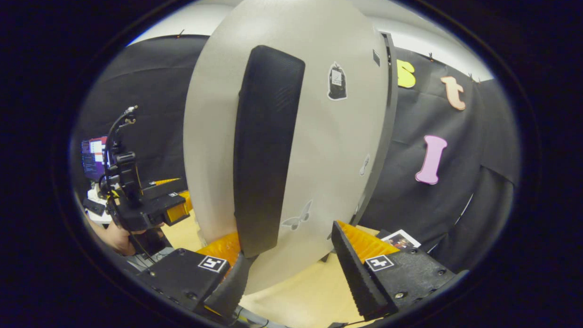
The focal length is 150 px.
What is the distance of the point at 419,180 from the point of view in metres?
0.573

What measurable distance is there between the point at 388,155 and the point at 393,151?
39 mm

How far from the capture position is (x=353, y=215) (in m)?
0.349

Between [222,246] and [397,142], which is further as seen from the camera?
[397,142]

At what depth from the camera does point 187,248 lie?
375mm

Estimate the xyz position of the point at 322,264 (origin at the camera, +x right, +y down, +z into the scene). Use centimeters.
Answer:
(10.9, 41.1, 42.6)

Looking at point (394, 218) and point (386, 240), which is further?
point (394, 218)

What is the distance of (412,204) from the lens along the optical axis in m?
0.595

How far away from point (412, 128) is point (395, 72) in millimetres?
508

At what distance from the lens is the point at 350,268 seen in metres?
0.078

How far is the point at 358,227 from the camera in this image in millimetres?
656

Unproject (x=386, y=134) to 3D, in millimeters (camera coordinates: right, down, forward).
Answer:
(216, -78, 291)

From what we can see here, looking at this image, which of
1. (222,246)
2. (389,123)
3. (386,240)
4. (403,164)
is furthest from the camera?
(403,164)

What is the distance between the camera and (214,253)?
83 millimetres

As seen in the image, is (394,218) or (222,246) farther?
(394,218)

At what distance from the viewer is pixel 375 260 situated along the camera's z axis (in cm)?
6.6

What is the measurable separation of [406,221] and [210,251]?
0.933 meters

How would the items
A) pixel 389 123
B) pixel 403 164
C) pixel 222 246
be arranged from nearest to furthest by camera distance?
pixel 222 246
pixel 389 123
pixel 403 164

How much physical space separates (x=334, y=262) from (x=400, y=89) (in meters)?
0.984

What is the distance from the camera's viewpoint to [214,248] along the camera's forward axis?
89 millimetres

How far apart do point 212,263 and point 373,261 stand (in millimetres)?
100

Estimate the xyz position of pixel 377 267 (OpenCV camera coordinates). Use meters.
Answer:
(0.051, 0.070, 0.058)

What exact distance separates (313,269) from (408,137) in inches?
31.42
